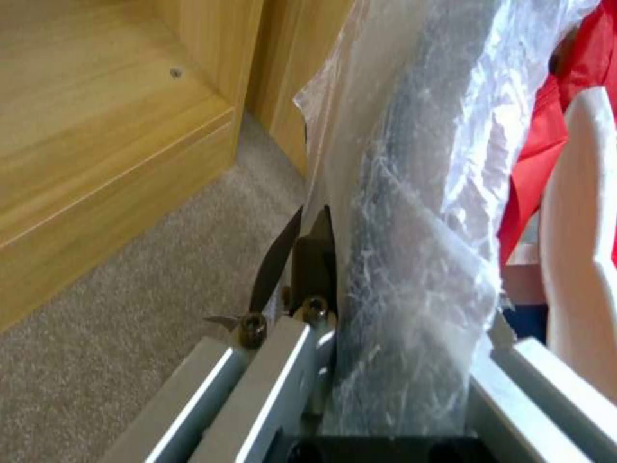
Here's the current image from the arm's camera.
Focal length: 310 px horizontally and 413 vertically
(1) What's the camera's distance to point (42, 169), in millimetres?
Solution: Its depth is about 291 millimetres.
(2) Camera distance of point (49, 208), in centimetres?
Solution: Looks like 27.8 centimetres.
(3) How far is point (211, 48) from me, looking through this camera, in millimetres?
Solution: 401 millimetres from the camera.
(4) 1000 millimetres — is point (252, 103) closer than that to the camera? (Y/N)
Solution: Y
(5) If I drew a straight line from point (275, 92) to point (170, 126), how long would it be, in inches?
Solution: The distance is about 7.5 inches.
